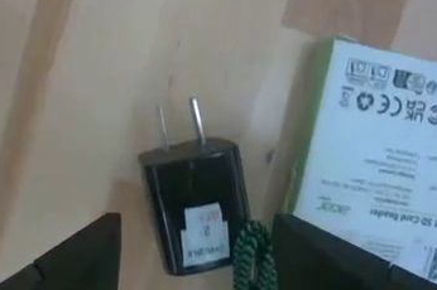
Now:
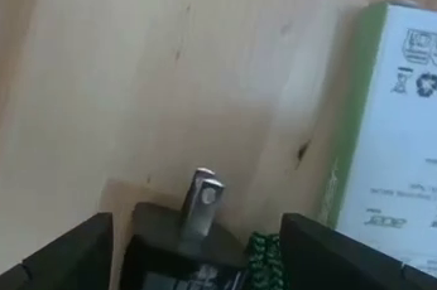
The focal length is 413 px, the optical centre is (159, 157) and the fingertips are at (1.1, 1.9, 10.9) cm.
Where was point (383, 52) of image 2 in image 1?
[331, 75]
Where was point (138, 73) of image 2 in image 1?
[139, 93]
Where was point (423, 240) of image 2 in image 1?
[364, 224]
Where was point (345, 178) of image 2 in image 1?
[302, 172]
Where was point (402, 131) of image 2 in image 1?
[346, 137]
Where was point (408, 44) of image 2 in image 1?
[350, 70]
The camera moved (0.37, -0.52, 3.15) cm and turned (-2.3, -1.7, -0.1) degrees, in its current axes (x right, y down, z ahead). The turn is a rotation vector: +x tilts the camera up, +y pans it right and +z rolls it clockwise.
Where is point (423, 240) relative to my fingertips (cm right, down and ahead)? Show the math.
Match in image 1: (364, 224)
Lens distortion: small
With the camera's turn undone = (364, 224) rotated by (2.3, 1.7, 0.1) degrees = (378, 208)
Shift in x = 378 − 423 = -45 px
Pixels from centre = 378 − 159 = 219 px
Depth = (focal length × move right − pixels from centre × move ahead) / shift = (413 × 0.37 − 219 × 3.15) / (-45) = (152.81 − 689.85) / (-45) = -537.04 / (-45) = 11.9 cm
Right of the camera = (x − centre x) × depth / focal length = (423 − 159) × 11.9 / 413 = 7.6 cm
Down from the camera = (y − centre y) × depth / focal length = (240 − 157) × 11.9 / 413 = 2.4 cm
From the fingertips = (right, down, depth) − fingertips = (7.6, 2.4, 11.9) − (1.1, 1.9, 10.9) = (6.5, 0.5, 1.0) cm
If I closed now, would that point be between the fingertips? no
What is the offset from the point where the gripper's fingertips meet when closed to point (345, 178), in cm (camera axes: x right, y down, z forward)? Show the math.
Match in image 1: (302, 172)
Lens distortion: small
With the camera's turn undone = (302, 172) rotated by (2.3, 1.7, 0.1) degrees = (316, 156)
Shift in x = 316 − 345 = -29 px
Pixels from centre = 316 − 159 = 157 px
Depth = (focal length × move right − pixels from centre × move ahead) / shift = (413 × 0.37 − 157 × 3.15) / (-29) = (152.81 − 494.55) / (-29) = -341.74 / (-29) = 11.8 cm
Right of the camera = (x − centre x) × depth / focal length = (345 − 159) × 11.8 / 413 = 5.3 cm
Down from the camera = (y − centre y) × depth / focal length = (178 − 157) × 11.8 / 413 = 0.6 cm
From the fingertips = (right, down, depth) − fingertips = (5.3, 0.6, 11.8) − (1.1, 1.9, 10.9) = (4.2, -1.3, 0.9) cm
If I closed now, would that point be between the fingertips? maybe
